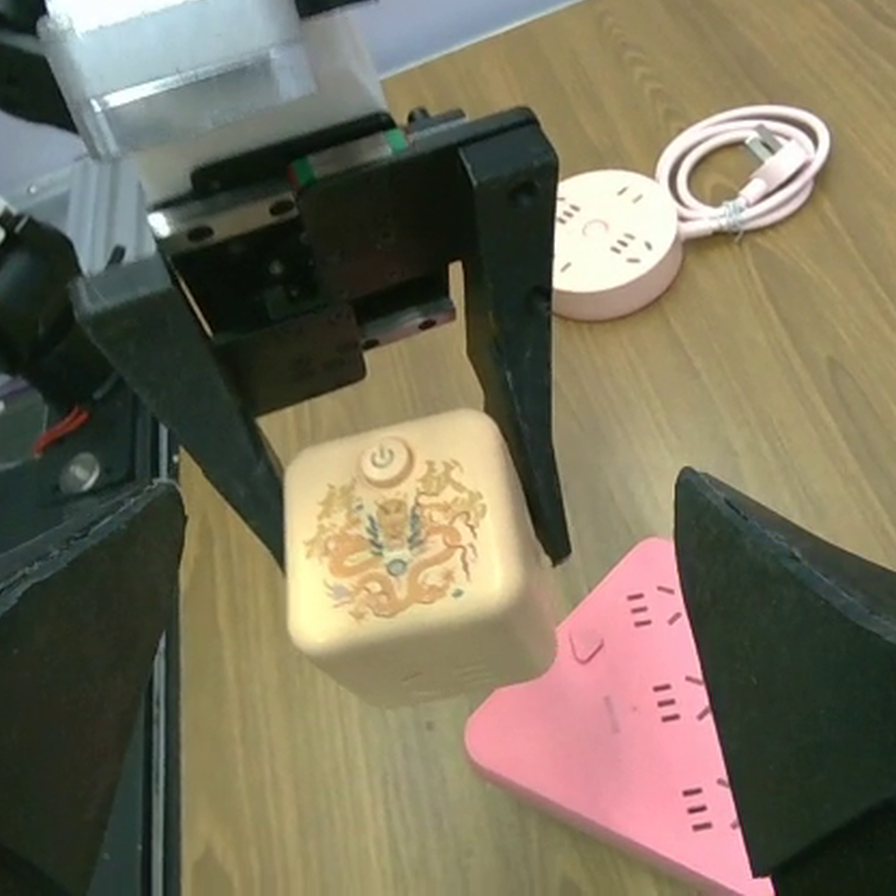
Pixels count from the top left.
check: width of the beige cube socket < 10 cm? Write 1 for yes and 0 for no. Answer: 1
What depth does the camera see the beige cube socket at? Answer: 19.0 cm
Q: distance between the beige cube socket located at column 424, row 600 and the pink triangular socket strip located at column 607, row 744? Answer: 20.0 cm
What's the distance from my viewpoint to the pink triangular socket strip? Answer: 34.9 cm
